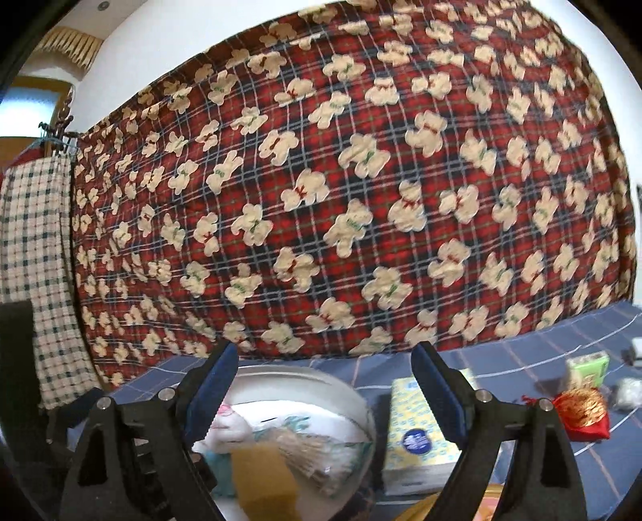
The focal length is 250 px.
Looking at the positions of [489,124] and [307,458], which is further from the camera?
[489,124]

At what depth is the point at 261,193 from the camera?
375 mm

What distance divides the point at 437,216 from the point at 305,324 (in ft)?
0.910

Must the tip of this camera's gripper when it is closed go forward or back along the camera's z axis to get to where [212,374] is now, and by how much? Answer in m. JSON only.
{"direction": "back", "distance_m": 0.046}

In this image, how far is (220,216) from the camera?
15.61 inches

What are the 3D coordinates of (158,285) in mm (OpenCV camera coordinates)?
(-365, 20, 457)

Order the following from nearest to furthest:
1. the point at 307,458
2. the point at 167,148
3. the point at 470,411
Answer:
the point at 470,411 < the point at 307,458 < the point at 167,148

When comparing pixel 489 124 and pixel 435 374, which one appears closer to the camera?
pixel 435 374

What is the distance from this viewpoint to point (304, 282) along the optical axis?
39.4 cm

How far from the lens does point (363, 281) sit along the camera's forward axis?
0.379 m

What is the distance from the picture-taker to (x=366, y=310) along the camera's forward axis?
38.9 cm

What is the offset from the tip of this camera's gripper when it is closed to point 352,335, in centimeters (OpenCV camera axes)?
(4.6, 6.2, 27.5)

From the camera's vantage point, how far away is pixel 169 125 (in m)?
0.406

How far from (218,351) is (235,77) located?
1.683ft

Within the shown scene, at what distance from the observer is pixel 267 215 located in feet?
1.241

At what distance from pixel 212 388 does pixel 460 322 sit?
40.7 cm

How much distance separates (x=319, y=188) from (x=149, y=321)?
0.555 meters

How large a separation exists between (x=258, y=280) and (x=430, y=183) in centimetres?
31.9

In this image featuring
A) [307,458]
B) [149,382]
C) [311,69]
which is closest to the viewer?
[307,458]

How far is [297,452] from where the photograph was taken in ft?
0.570

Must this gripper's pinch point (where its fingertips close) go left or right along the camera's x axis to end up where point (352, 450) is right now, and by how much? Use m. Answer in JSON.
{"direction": "right", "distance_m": 0.024}

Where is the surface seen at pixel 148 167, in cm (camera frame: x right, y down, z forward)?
(-40.7, -25.4, 42.5)

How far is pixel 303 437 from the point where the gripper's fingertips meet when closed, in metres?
0.131

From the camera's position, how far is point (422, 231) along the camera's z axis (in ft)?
1.142

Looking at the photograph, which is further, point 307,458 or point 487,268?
point 487,268

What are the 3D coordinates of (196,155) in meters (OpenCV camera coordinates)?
(-0.252, -0.240, 0.401)

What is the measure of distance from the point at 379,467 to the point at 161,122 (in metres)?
0.717
